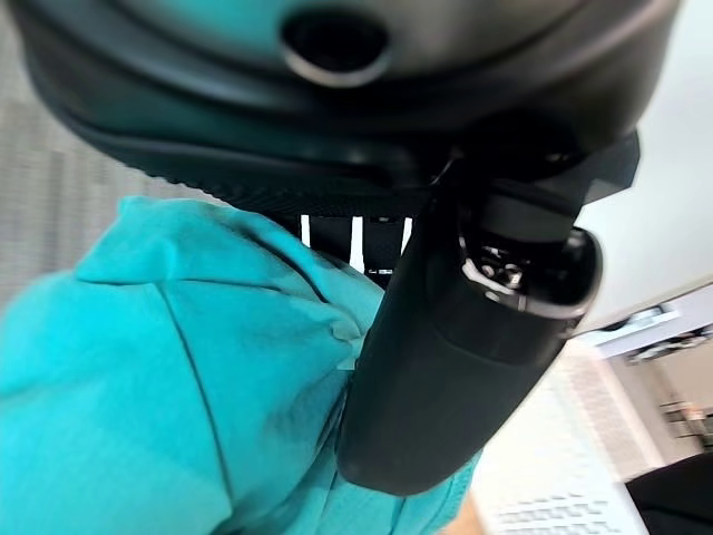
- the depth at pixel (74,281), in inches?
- Around 3.2 inches.
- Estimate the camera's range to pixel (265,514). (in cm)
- Around 8.7 centimeters.
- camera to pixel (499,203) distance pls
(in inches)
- Around 2.4 inches.
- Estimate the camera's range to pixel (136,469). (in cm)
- Around 7.1 centimeters.
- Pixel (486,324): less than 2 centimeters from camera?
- No.
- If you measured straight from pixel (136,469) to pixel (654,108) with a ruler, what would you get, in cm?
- Around 49.6 centimeters.
